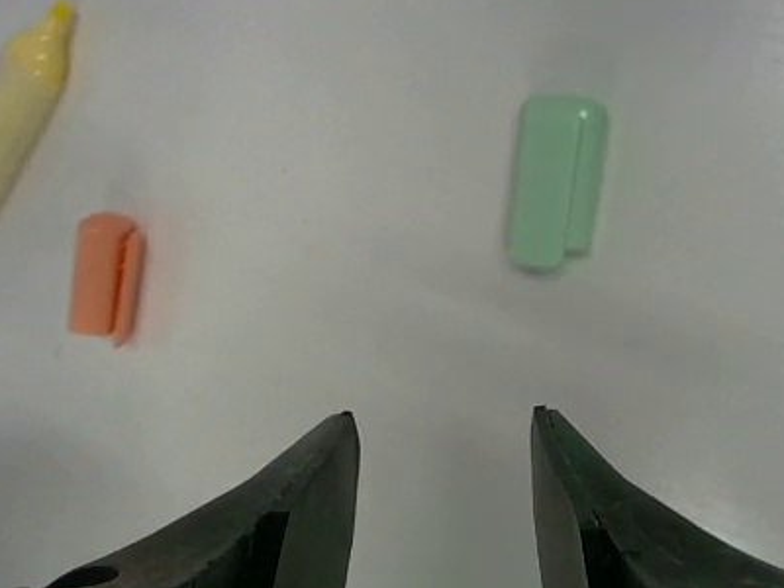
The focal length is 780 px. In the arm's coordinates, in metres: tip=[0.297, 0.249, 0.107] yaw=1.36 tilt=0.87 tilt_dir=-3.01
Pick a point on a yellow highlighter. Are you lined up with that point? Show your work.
Yellow highlighter: pixel (6, 120)
Where the gripper would land, going straight down: (555, 376)
Offset right in the image ≈ -0.193 m
Offset up in the image ≈ 0.085 m
Image right, in the arm's axes = (cos(yaw), sin(yaw)) = (cos(1.36), sin(1.36)) = (0.209, 0.978)
Image up, in the arm's axes = (-sin(yaw), cos(yaw)) = (-0.978, 0.209)
Move = offset right * image right + offset up * image up = -0.193 * (0.209, 0.978) + 0.085 * (-0.978, 0.209) = (-0.123, -0.171) m
Target = tip + move = (0.297, 0.249) + (-0.123, -0.171) = (0.174, 0.078) m
Distance to move = sqrt((-0.123)^2 + (-0.171)^2) = 0.211 m
Lined up (within 0.02 m)? 0.211 >= 0.02, so no
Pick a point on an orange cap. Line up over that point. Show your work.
Orange cap: pixel (106, 275)
Where the gripper would land, going straight down: (555, 376)
Offset right in the image ≈ -0.147 m
Offset up in the image ≈ 0.031 m
Image right, in the arm's axes = (cos(yaw), sin(yaw)) = (cos(1.36), sin(1.36)) = (0.209, 0.978)
Image up, in the arm's axes = (-sin(yaw), cos(yaw)) = (-0.978, 0.209)
Move = offset right * image right + offset up * image up = -0.147 * (0.209, 0.978) + 0.031 * (-0.978, 0.209) = (-0.061, -0.137) m
Target = tip + move = (0.297, 0.249) + (-0.061, -0.137) = (0.236, 0.112) m
Distance to move = sqrt((-0.061)^2 + (-0.137)^2) = 0.150 m
Lined up before the move (within 0.02 m)? 0.150 >= 0.02, so no
